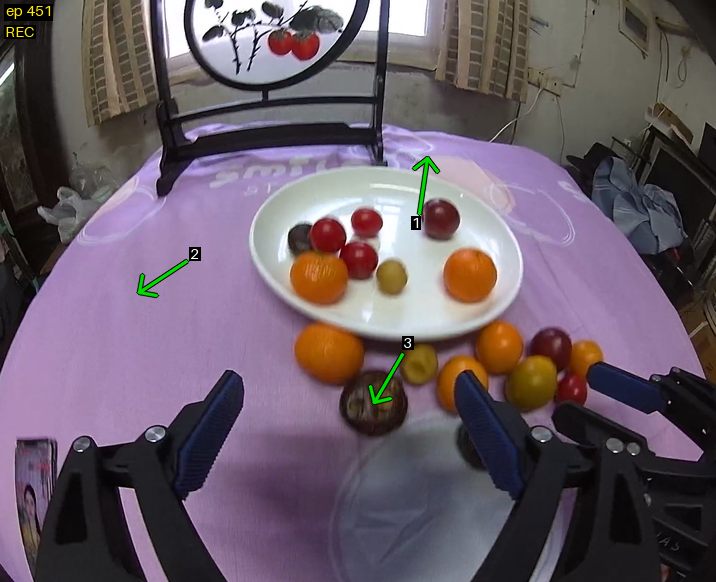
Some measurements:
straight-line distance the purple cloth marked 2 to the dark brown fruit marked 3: 239 millimetres.
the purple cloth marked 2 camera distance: 225 millimetres.
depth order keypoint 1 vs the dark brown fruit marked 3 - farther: Keypoint 1.
